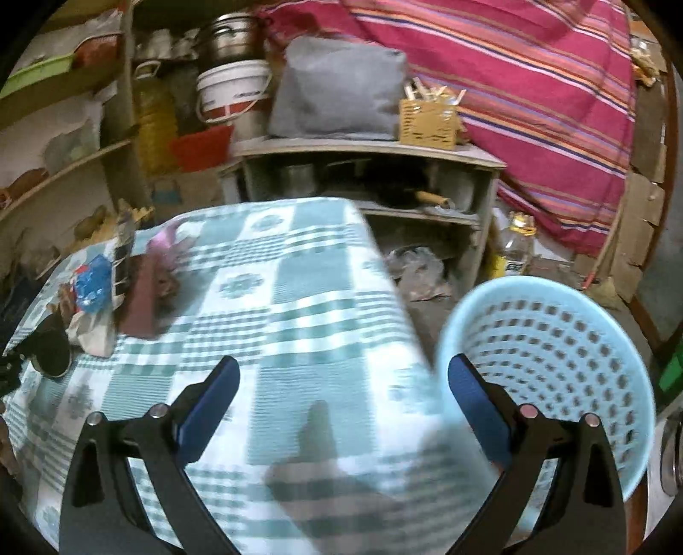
Q: Find the distance between the surface at (470, 404) and the camera. Tell me briefly.
A: Estimated at 8.3 centimeters.
Q: Give me the range from the camera to the surface at (169, 258). Answer in a sentence.
A: I'd say 28.6 centimeters.
Q: How far does the surface at (470, 404) sit from the surface at (169, 258)? Tell me briefly.
A: Straight line: 34.8 centimeters.
Q: I want to know how far the surface at (404, 232) is from the camera. Tell me briefly.
A: 100.1 centimeters, roughly.
